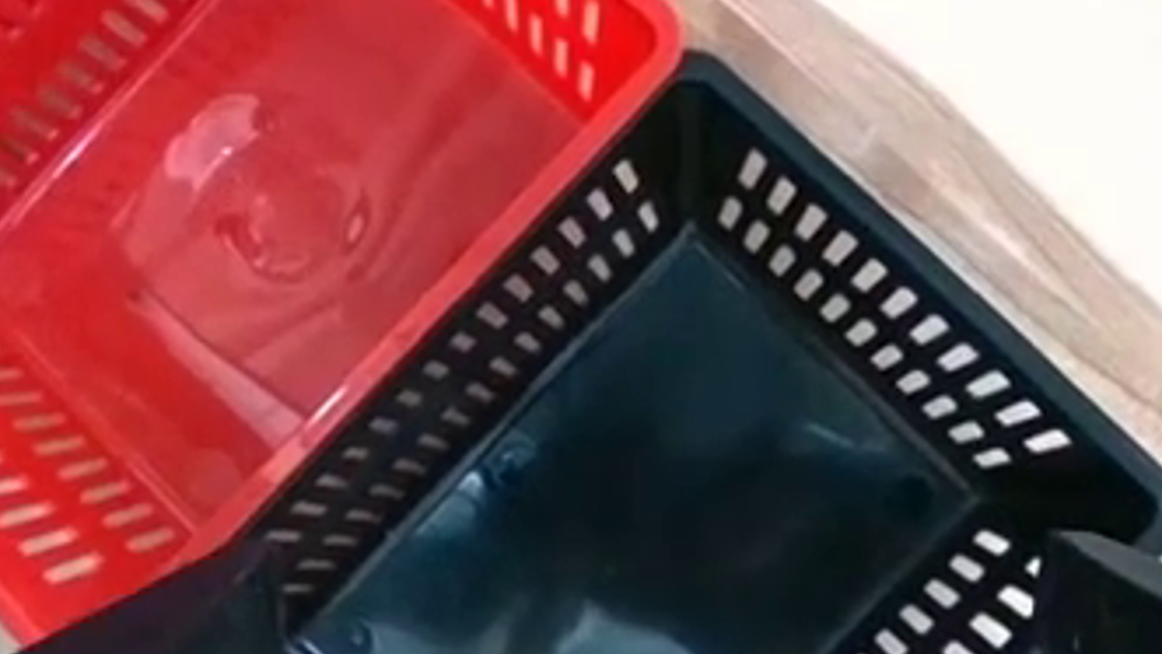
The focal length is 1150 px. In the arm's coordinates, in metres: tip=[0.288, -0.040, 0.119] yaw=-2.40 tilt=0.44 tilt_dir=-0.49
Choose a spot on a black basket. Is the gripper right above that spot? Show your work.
Black basket: pixel (673, 536)
Where the gripper would land: (722, 530)
Error right in the picture ≈ -0.011 m
Error up in the picture ≈ -0.001 m
Picture right, in the arm's axes = (cos(yaw), sin(yaw)) = (cos(-2.40), sin(-2.40)) = (-0.737, -0.675)
Picture up, in the arm's axes = (-sin(yaw), cos(yaw)) = (0.675, -0.737)
Move = error right × picture right + error up × picture up = -0.011 × (-0.737, -0.675) + (-0.001) × (0.675, -0.737) = (0.007, 0.008) m
Goal = tip + move = (0.288, -0.040) + (0.007, 0.008) = (0.295, -0.032) m
Distance to move = √(0.007² + 0.008²) = 0.011 m
Lined up (within 0.02 m)? 0.011 < 0.02, so yes
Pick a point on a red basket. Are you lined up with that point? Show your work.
Red basket: pixel (218, 204)
Where the gripper would land: (722, 530)
Error right in the picture ≈ -0.109 m
Error up in the picture ≈ 0.070 m
Picture right, in the arm's axes = (cos(yaw), sin(yaw)) = (cos(-2.40), sin(-2.40)) = (-0.737, -0.675)
Picture up, in the arm's axes = (-sin(yaw), cos(yaw)) = (0.675, -0.737)
Move = error right × picture right + error up × picture up = -0.109 × (-0.737, -0.675) + 0.070 × (0.675, -0.737) = (0.128, 0.022) m
Goal = tip + move = (0.288, -0.040) + (0.128, 0.022) = (0.416, -0.018) m
Distance to move = √(0.128² + 0.022²) = 0.130 m
Lined up (within 0.02 m)? 0.130 ≥ 0.02, so no
